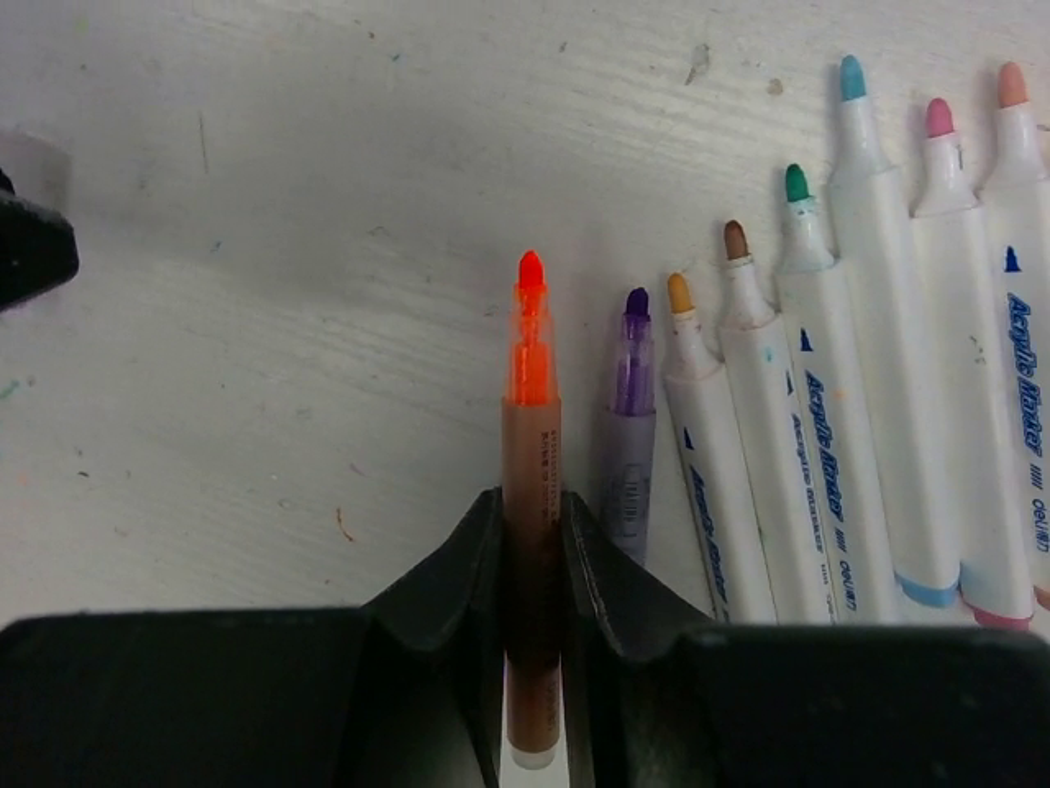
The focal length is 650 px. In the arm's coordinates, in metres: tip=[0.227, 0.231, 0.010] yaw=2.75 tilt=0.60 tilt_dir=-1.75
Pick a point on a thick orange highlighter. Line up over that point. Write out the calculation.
Thick orange highlighter: at (534, 614)
Going straight down, the gripper lands at: (532, 481)
Error right in the image ~ 0.006 m
Error up in the image ~ -0.014 m
Image right, in the arm's axes = (cos(yaw), sin(yaw)) = (cos(2.75), sin(2.75)) = (-0.924, 0.382)
Image up, in the arm's axes = (-sin(yaw), cos(yaw)) = (-0.382, -0.924)
Move = error right * image right + error up * image up = 0.006 * (-0.924, 0.382) + (-0.014) * (-0.382, -0.924) = (0.000, 0.015) m
New position = tip + move = (0.227, 0.231) + (0.000, 0.015) = (0.227, 0.246) m
Distance to move = sqrt(0.000**2 + 0.015**2) = 0.015 m
Lined up to begin with (within 0.02 m)? 0.015 < 0.02, so yes
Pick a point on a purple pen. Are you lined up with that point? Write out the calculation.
Purple pen: at (632, 417)
Going straight down, the gripper lands at: (532, 481)
Error right in the image ~ 0.023 m
Error up in the image ~ 0.017 m
Image right, in the arm's axes = (cos(yaw), sin(yaw)) = (cos(2.75), sin(2.75)) = (-0.924, 0.382)
Image up, in the arm's axes = (-sin(yaw), cos(yaw)) = (-0.382, -0.924)
Move = error right * image right + error up * image up = 0.023 * (-0.924, 0.382) + 0.017 * (-0.382, -0.924) = (-0.028, -0.007) m
New position = tip + move = (0.227, 0.231) + (-0.028, -0.007) = (0.199, 0.224) m
Distance to move = sqrt((-0.028)**2 + (-0.007)**2) = 0.029 m
Lined up (within 0.02 m)? 0.029 >= 0.02, so no
